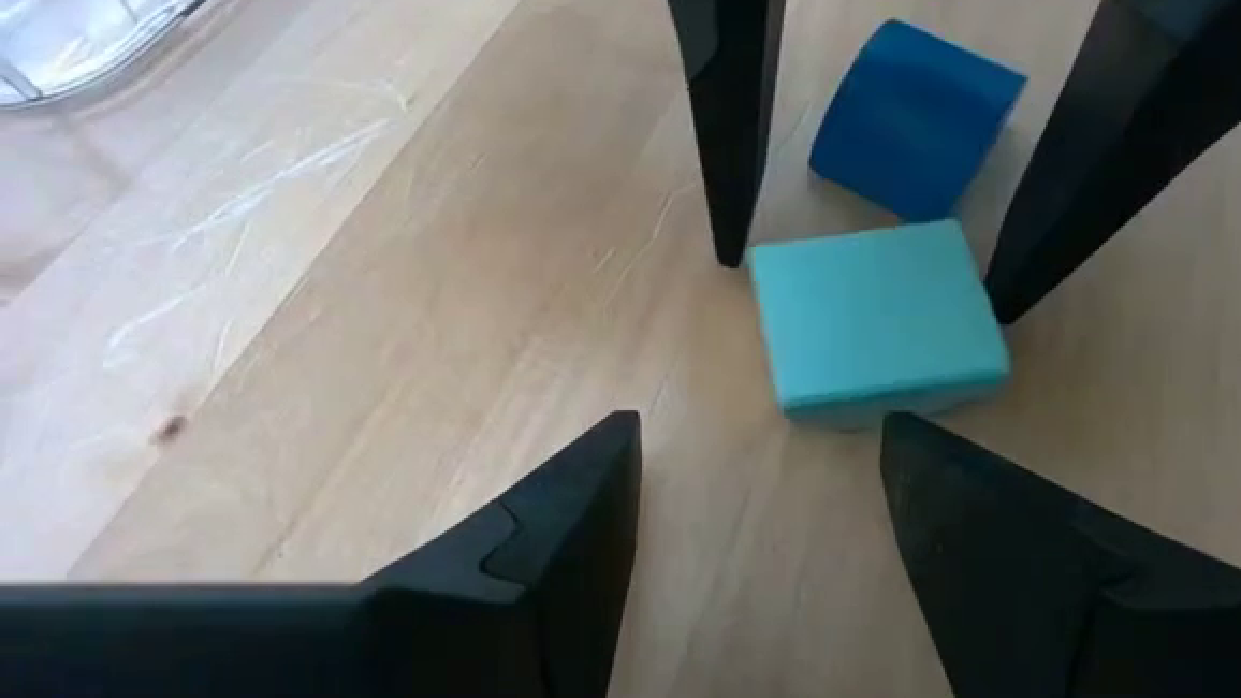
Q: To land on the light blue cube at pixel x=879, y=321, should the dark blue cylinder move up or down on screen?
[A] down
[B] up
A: [A] down
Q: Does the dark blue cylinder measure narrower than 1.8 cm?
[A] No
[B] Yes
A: [A] No
